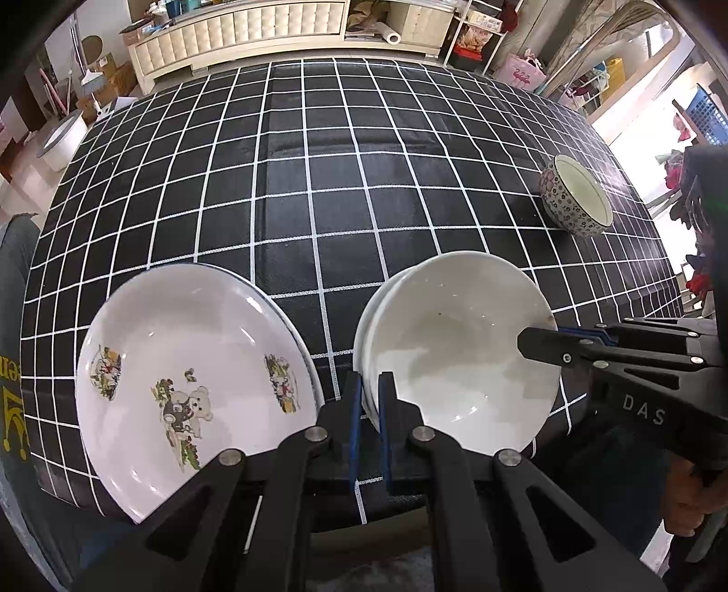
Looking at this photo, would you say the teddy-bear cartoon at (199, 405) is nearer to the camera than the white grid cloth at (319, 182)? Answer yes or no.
yes
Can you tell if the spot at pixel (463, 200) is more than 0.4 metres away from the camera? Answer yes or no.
no
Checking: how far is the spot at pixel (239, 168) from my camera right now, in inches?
9.0 inches
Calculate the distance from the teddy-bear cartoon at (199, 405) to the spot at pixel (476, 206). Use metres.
0.294 metres
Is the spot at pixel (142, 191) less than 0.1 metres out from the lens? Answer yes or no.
no
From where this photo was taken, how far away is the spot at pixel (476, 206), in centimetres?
25.6 centimetres
